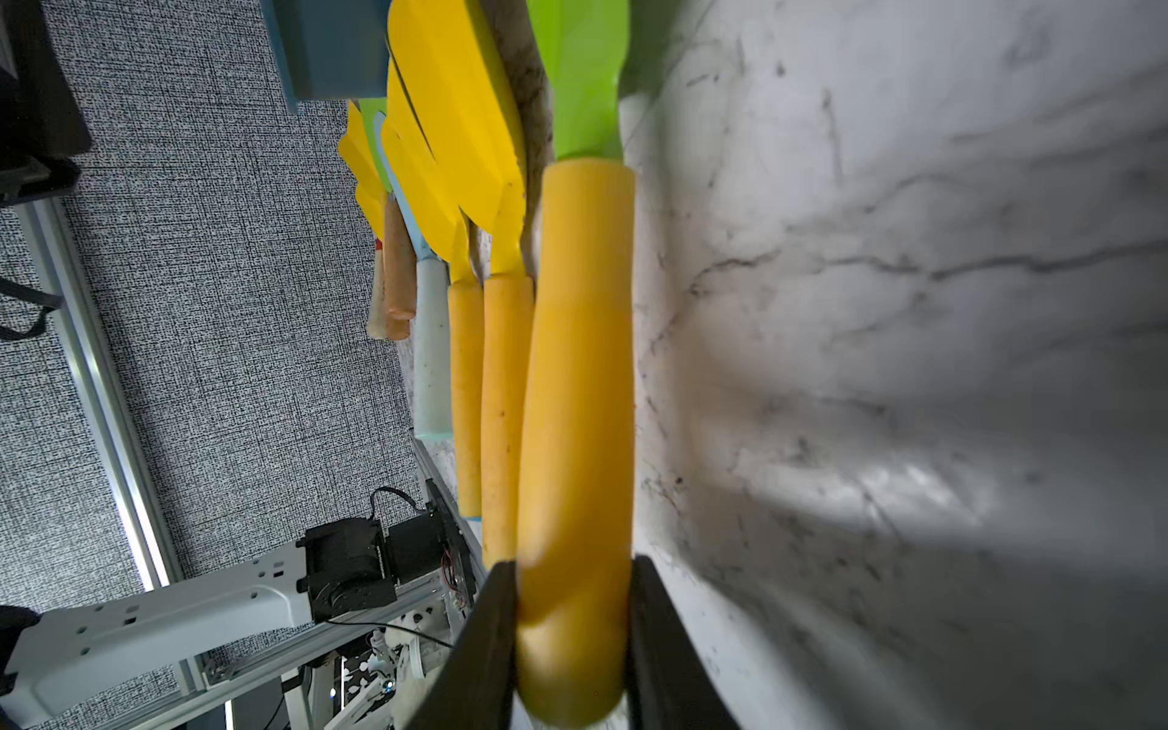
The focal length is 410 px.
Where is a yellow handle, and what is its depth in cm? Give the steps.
Position in the image: (573, 556)
Opposite edges: (522, 441), (633, 444)
Size in the image = sqrt((633 - 522)^2 + (444 - 441)^2) = 111 px
True size ≈ 2.2 cm
Depth = focal length * true size / size in the image = 410 * 2.2 / 111 = 8.1 cm
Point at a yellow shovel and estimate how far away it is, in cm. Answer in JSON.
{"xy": [444, 49], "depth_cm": 13.9}
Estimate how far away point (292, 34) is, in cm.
16.8
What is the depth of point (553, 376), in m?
0.079
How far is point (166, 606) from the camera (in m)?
0.370
